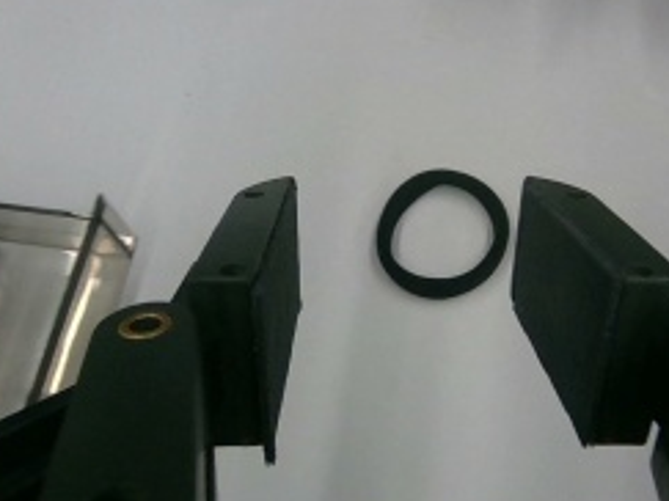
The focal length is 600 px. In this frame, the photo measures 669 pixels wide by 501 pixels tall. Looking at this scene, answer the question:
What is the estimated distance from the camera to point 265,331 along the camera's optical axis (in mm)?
80

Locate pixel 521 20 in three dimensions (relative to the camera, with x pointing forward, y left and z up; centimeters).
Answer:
(25.0, -8.0, 9.8)

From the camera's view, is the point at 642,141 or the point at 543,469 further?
the point at 642,141

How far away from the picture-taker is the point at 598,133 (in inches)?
8.76

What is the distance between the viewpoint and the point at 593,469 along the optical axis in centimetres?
17.6

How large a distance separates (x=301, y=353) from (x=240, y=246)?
0.12 m

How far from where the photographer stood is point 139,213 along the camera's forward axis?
23.5 cm

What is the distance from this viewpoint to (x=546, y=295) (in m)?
0.09

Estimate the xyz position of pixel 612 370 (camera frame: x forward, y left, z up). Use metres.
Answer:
(0.076, -0.036, -0.016)

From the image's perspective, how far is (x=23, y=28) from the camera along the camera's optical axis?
0.29 metres

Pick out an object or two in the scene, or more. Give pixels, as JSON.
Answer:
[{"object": "black ring", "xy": [444, 232]}]

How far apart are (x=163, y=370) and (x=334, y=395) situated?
0.438 ft

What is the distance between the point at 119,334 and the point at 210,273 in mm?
13

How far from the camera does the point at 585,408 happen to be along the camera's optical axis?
0.08m

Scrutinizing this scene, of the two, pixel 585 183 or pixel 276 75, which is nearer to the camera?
pixel 585 183

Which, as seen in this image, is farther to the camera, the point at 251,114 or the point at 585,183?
the point at 251,114

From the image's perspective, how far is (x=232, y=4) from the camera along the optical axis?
0.28m

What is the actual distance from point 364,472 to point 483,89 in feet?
0.50
